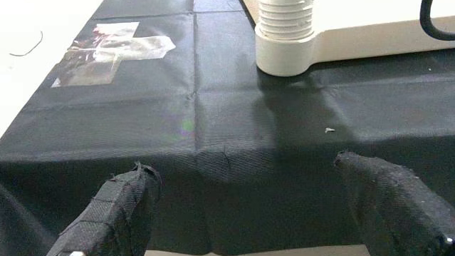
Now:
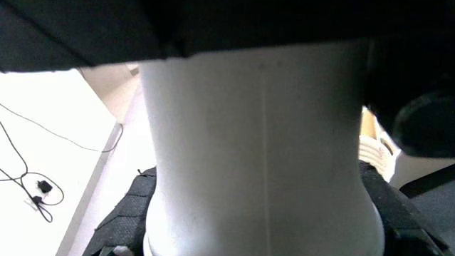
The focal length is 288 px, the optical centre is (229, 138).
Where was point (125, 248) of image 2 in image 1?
moved
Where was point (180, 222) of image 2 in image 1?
out of view
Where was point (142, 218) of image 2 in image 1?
on the gripper
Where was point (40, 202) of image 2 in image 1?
out of view
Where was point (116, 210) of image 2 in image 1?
on the gripper
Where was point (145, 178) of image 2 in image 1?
on the gripper
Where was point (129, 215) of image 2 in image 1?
on the gripper
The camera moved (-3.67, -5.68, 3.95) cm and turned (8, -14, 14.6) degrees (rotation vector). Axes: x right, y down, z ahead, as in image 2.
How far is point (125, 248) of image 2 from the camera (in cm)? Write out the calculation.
Match in image 1: it moved, so can't triangulate
Depth ≈ 6.0 cm
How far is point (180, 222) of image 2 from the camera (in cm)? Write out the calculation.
Match in image 1: out of view, so can't triangulate
Depth ≈ 6.4 cm
